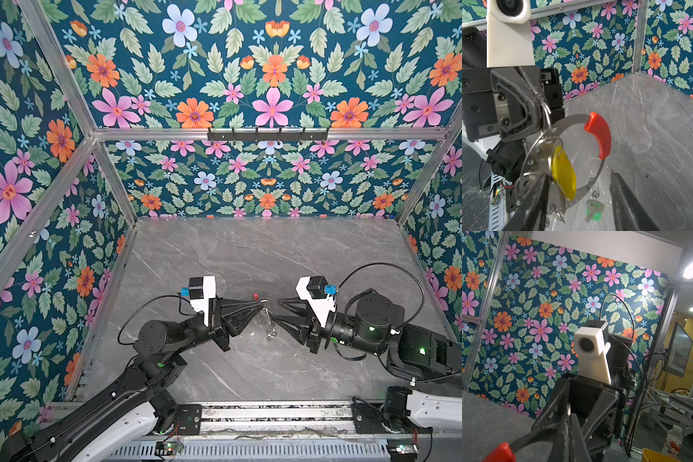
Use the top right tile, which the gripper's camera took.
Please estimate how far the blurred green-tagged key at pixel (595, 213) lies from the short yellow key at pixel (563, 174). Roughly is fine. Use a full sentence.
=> The direct distance between the blurred green-tagged key at pixel (595, 213) and the short yellow key at pixel (563, 174) works out to 36 centimetres.
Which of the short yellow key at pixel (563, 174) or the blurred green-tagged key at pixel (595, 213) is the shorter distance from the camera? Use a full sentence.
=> In this photo, of the short yellow key at pixel (563, 174) and the blurred green-tagged key at pixel (595, 213), the one closer to the camera is the short yellow key.
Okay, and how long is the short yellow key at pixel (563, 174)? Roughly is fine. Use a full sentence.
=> The overall length of the short yellow key at pixel (563, 174) works out to 3 centimetres.
